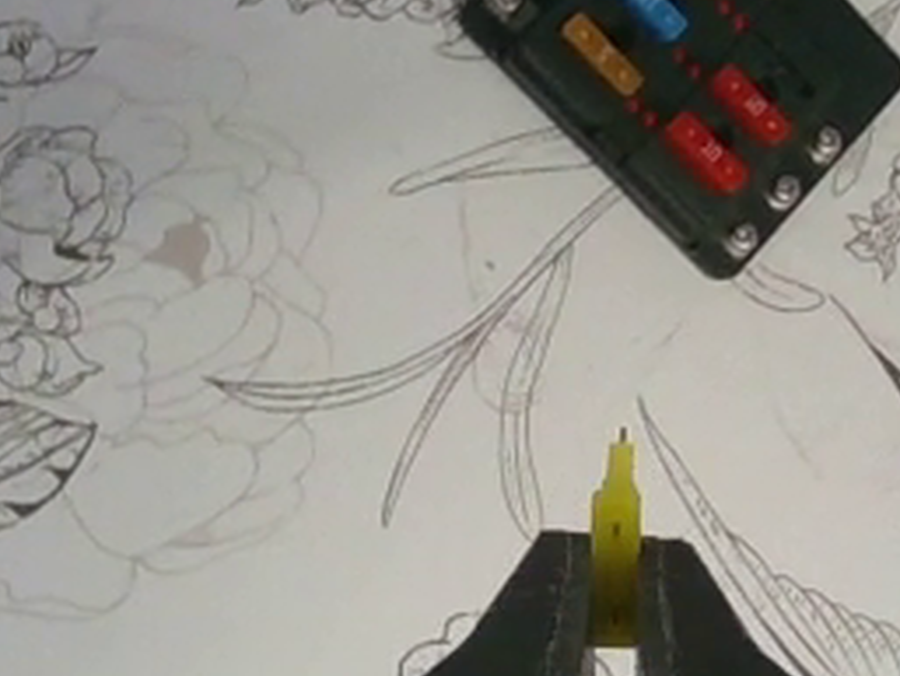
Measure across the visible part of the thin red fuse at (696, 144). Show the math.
True size ≈ 2.0 cm
Edge pixels: (673, 121), (740, 188)
Apparent size = √((740 − 673)² + (188 − 121)²) = 95 px
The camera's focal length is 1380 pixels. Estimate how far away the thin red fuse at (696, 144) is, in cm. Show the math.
Distance = focal length × true size / apparent size = 1380 × 2.0 / 95 = 29.1 cm
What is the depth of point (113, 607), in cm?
28.5
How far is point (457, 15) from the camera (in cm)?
30.0
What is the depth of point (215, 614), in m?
0.291
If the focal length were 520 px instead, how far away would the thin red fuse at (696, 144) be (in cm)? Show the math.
Distance = focal length × true size / apparent size = 520 × 2.0 / 95 = 10.9 cm
